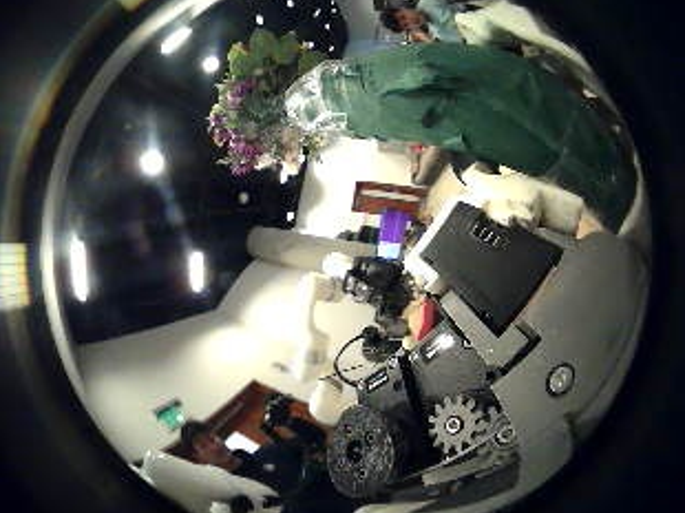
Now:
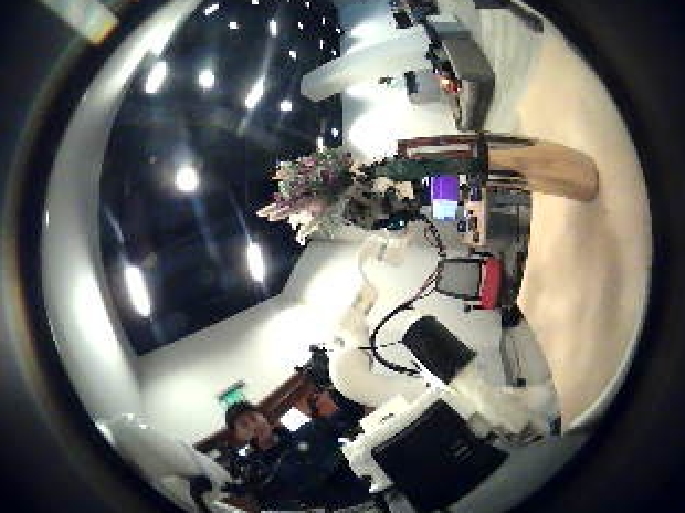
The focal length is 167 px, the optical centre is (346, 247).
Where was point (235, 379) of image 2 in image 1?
[170, 396]
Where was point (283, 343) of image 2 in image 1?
[219, 364]
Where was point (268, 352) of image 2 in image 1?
[204, 371]
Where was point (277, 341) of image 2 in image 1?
[213, 360]
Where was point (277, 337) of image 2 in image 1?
[212, 356]
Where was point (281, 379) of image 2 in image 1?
[218, 402]
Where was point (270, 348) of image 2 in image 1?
[206, 367]
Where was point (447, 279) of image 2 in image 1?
hidden
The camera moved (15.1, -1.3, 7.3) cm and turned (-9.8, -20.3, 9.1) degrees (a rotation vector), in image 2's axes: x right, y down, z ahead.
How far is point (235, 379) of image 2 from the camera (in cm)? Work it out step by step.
Match in image 1: (170, 396)
Lens distortion: too large to triangulate
Depth by eye ≈ 118.8 cm
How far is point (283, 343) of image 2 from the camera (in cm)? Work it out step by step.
Match in image 1: (219, 364)
Lens distortion: too large to triangulate
Depth by eye ≈ 182.3 cm
